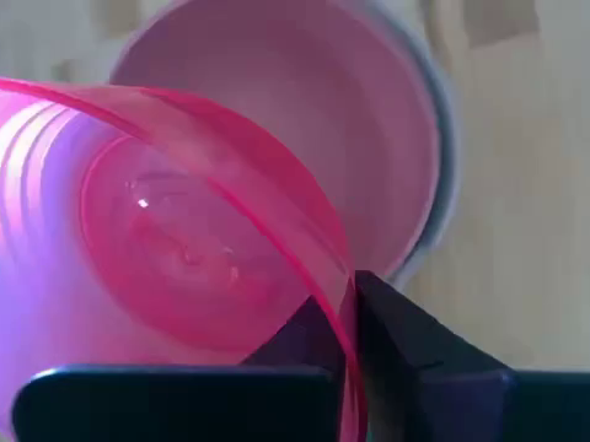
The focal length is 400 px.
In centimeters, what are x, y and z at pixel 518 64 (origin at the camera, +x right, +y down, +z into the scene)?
(15.1, -10.6, 26.3)

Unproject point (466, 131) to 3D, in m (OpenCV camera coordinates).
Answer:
(0.120, -0.062, 0.272)

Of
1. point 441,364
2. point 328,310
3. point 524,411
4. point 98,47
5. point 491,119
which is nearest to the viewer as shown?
point 524,411

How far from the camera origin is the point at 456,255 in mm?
281

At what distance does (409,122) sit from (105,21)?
10.39 inches

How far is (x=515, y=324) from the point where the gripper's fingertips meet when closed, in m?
0.228

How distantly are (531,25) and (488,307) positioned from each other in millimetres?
196

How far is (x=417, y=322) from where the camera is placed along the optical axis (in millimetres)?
72

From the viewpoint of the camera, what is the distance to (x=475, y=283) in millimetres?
280

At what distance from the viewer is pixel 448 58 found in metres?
0.271

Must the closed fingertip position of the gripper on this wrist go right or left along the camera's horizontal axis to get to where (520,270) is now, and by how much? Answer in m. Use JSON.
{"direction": "right", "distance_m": 0.145}

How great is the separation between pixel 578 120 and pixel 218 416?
0.310 meters

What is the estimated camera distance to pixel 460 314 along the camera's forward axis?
0.931 feet

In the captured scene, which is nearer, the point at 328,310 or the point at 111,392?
the point at 111,392

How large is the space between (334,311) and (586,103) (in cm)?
27.7

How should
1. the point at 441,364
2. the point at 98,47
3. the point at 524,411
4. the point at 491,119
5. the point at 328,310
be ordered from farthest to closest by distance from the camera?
the point at 98,47 → the point at 491,119 → the point at 328,310 → the point at 441,364 → the point at 524,411

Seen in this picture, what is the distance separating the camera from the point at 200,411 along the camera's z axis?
0.115 ft

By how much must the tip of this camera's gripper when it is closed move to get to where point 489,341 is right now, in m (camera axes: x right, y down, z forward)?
(0.128, 0.068, 0.173)

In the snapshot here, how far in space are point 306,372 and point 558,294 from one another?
0.302 metres

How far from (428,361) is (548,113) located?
0.271 meters

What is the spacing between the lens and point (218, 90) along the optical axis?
209 millimetres

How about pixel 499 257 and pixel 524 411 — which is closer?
pixel 524 411

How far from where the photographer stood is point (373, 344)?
0.255 feet

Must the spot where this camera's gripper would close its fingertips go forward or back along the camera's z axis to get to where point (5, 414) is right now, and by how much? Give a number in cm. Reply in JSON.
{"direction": "forward", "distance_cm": 3.4}

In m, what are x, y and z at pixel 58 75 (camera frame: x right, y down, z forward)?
(-0.192, -0.118, 0.329)

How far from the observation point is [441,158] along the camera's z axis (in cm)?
18.4

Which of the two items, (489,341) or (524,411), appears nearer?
(524,411)
